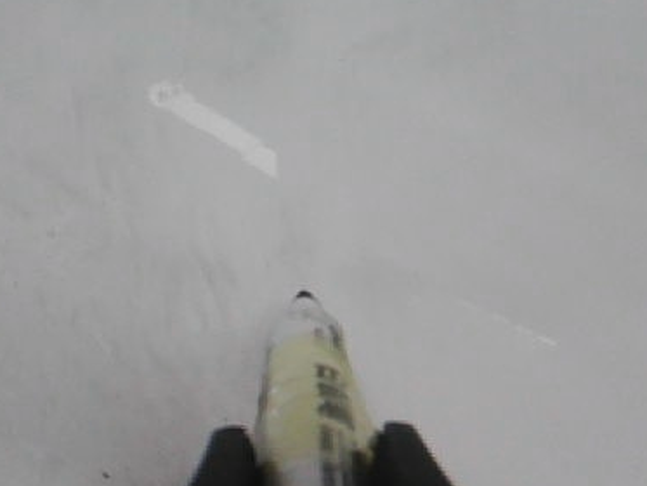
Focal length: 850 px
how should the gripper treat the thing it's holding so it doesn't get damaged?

keep a steady grip on the body and press the tip down only lightly so it doesn't get squashed.

Quick one: depth of the spot at pixel (6, 297), in cm? Format: JSON

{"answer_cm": 25.5}

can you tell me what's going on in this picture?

two dark gripper fingers at the bottom are holding a marker with its dark tip pointing up the picture. behind it is a plain, pale grey-white surface with a bright white streak in the upper left and a fainter one on the right.

What distance separates the white marker located at (313, 367) from the camera, in cm? Format: JSON

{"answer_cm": 14.1}

Give the depth of the whiteboard located at (535, 75) relative to the camera. In cm, please. Format: JSON

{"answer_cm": 19.2}

Compute the depth of the spot at pixel (179, 224) in camera coordinates. In cm, please. Format: JSON

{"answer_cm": 23.0}

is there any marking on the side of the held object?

yes, there's blurry dark lettering running along its pale yellowish side.

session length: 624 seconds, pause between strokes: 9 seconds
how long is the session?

624 seconds

